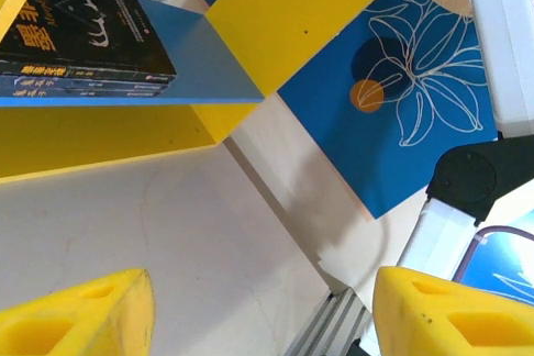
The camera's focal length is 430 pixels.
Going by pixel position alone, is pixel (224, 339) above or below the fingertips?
below
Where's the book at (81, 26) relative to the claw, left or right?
left
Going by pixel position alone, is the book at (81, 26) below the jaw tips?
no
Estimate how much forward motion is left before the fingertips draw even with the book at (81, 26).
33.4 centimeters
